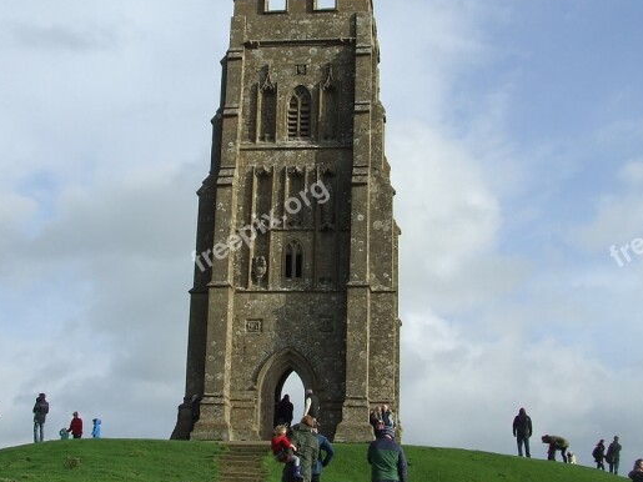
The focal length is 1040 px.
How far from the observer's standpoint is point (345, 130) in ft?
155

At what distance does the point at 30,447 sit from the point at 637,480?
19486mm

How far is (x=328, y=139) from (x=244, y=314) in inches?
354

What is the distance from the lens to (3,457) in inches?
1252

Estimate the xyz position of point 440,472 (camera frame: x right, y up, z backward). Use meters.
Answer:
(3.72, -7.27, -32.55)

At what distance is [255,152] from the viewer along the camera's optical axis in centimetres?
4704

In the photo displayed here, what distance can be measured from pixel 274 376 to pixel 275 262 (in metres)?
5.01

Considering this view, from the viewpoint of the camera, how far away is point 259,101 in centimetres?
4795

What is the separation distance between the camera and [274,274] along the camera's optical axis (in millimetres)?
45157

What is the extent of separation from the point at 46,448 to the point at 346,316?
14.7m

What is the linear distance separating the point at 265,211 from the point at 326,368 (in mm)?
7678

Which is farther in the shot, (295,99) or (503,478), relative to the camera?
(295,99)

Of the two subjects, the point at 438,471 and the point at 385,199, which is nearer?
the point at 438,471

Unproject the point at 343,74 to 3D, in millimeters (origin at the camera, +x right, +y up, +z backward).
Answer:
(1031, 7696, -48185)

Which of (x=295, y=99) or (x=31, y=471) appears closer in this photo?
(x=31, y=471)

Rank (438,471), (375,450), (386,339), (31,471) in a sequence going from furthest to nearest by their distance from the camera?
1. (386,339)
2. (438,471)
3. (31,471)
4. (375,450)

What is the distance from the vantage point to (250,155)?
154ft

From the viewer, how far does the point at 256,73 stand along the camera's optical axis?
159 ft

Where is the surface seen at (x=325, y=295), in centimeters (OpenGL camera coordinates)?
(16, -234, -4467)

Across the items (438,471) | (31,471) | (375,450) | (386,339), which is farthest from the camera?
(386,339)

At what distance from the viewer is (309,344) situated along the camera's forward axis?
144ft

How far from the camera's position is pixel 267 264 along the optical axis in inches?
1783

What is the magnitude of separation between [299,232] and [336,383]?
7.02 m
